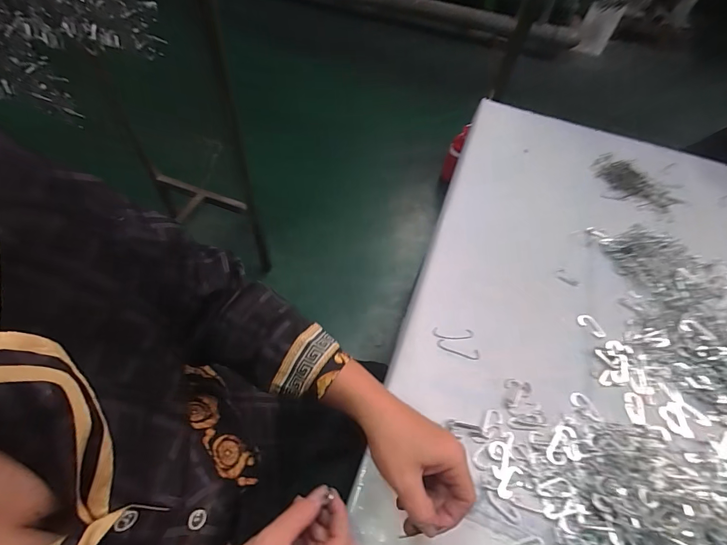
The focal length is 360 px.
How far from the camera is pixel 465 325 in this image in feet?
1.613

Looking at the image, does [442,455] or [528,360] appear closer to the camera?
[442,455]

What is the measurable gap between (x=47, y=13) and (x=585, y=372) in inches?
37.65

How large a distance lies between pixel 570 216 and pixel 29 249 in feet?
2.328

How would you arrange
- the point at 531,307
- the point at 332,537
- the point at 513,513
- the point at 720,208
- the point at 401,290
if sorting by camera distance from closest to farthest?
the point at 332,537, the point at 513,513, the point at 531,307, the point at 720,208, the point at 401,290

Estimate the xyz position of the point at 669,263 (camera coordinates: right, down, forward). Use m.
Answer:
(0.454, -0.013, 0.547)

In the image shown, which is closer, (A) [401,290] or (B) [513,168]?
(B) [513,168]

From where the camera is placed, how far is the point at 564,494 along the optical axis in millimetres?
385

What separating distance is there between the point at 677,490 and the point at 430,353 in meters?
0.282

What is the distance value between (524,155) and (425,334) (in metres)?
0.472

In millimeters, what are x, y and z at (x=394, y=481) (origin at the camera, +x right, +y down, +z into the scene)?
(24, 163, 286)

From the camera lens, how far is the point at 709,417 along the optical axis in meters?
0.453

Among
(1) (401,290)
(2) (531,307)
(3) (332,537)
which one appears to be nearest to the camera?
(3) (332,537)

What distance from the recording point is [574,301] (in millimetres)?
530

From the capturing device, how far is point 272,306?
1.123 feet

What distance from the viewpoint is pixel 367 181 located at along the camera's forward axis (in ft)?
6.074

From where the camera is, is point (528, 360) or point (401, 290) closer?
point (528, 360)

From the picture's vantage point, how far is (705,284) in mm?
566

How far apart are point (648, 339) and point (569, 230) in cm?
20.7

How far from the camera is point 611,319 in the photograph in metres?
0.514

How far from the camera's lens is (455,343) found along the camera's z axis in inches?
18.74

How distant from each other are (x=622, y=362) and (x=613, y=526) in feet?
0.641

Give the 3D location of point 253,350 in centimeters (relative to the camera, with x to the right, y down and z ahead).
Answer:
(-10.0, 7.1, 32.8)
